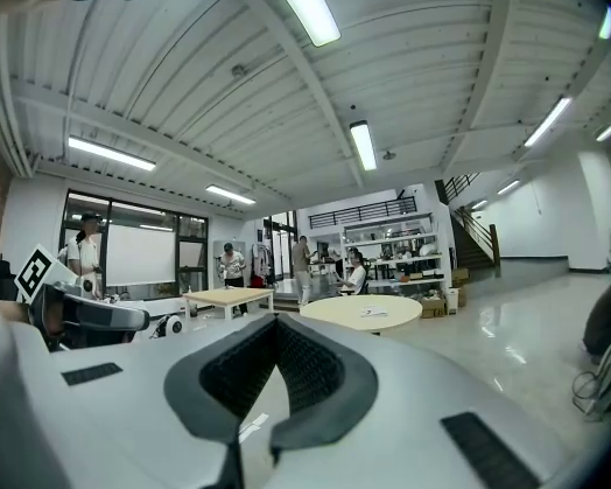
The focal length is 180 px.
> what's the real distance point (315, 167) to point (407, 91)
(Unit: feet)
Around 6.3 feet, point to point.
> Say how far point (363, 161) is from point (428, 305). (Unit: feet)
My estimate is 8.3 feet.
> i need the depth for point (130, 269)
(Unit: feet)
8.7 feet, roughly.
